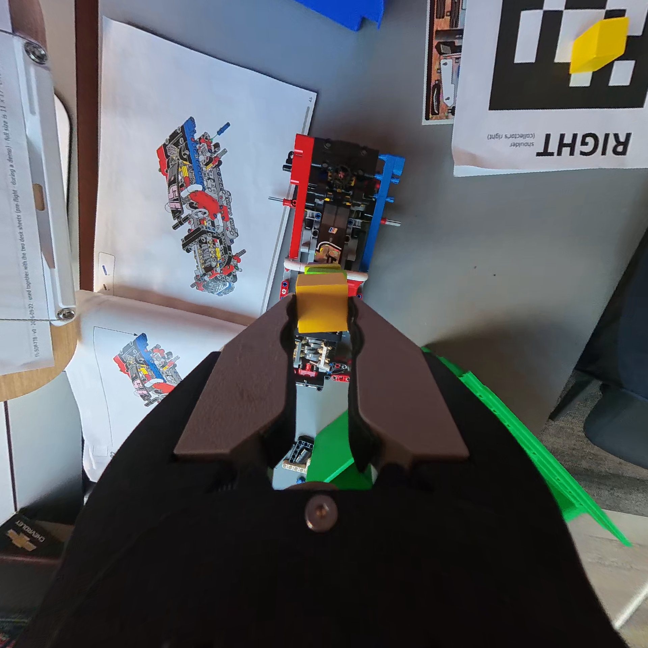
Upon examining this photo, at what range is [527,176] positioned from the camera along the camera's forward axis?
0.28 metres

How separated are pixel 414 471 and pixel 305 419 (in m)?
0.32

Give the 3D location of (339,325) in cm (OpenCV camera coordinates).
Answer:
(0.8, 0.1, 13.8)

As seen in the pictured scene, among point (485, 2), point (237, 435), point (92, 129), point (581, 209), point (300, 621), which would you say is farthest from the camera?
point (581, 209)

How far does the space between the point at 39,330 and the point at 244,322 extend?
17.6cm

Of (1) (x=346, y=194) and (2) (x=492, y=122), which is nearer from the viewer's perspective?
(1) (x=346, y=194)

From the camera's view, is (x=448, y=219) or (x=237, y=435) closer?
(x=237, y=435)

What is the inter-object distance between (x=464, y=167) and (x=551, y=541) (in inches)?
12.51

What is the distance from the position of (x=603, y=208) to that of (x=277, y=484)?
51.7cm

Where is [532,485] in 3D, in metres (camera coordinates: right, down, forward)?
(0.044, 0.034, 0.058)

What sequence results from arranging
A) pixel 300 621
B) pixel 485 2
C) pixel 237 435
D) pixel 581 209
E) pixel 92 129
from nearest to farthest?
pixel 300 621 < pixel 237 435 < pixel 485 2 < pixel 92 129 < pixel 581 209

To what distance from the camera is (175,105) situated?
26.1 centimetres

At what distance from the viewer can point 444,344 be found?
0.33 metres

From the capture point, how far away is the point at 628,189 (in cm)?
28.5

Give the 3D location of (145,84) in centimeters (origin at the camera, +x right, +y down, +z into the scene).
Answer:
(-16.6, -22.4, 25.4)

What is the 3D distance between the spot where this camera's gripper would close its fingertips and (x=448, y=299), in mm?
220

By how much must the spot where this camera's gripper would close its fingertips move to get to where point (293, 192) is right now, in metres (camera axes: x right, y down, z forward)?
(-0.032, -0.121, 0.129)

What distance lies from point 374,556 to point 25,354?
327 millimetres

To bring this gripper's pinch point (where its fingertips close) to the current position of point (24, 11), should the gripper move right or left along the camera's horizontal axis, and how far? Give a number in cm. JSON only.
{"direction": "left", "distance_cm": 20.9}

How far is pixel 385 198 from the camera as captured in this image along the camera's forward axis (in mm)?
243

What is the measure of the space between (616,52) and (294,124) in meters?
0.28

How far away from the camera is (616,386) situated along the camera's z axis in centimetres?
34.3

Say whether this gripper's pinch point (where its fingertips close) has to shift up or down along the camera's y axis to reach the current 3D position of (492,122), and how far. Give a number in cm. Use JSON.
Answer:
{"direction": "up", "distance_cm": 18.3}

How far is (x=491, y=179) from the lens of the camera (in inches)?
11.10

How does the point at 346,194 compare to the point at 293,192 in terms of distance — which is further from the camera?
the point at 293,192

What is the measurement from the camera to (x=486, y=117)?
265 mm

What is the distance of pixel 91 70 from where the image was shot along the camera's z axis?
10.04 inches
